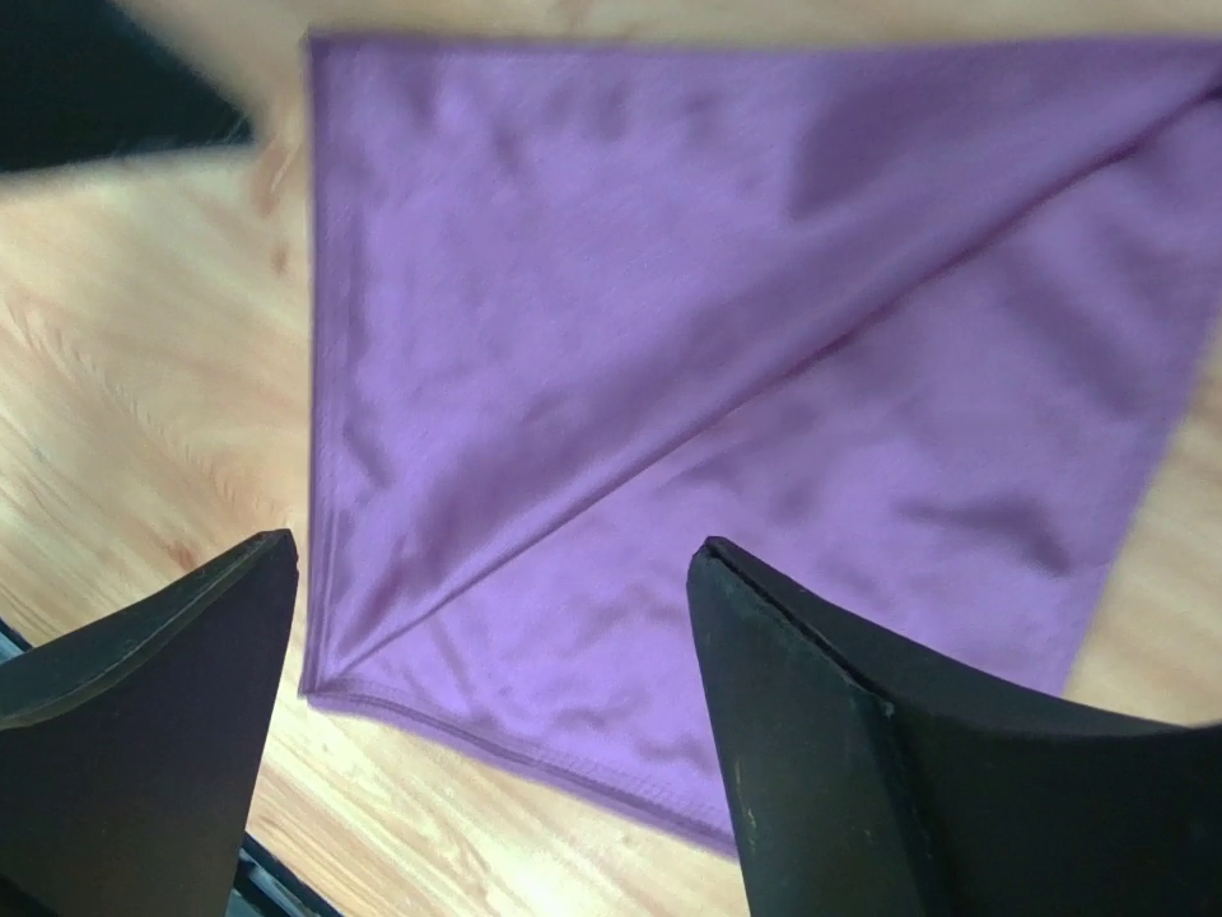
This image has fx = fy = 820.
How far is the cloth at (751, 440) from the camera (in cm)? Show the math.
Physical size: about 25.6 cm
Endpoints: (313, 434), (1163, 446)
Size in pixels = sqrt((1163 - 313)^2 + (446 - 434)^2) = 850 px
Depth = focal length * physical size / size in pixels = 820 * 25.6 / 850 = 24.7 cm
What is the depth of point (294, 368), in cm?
30.3
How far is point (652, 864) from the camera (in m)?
0.303
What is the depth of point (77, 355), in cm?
34.6
